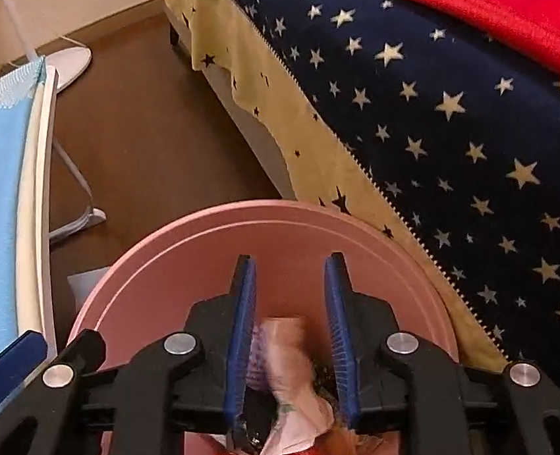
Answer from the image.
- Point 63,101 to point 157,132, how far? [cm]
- 45.4 centimetres
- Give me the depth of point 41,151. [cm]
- 35.0 centimetres
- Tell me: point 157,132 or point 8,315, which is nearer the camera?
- point 8,315
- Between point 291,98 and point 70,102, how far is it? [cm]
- 105.9 centimetres
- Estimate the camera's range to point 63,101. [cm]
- 109.6 centimetres
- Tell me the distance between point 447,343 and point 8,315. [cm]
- 26.8 centimetres
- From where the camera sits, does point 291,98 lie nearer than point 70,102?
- yep
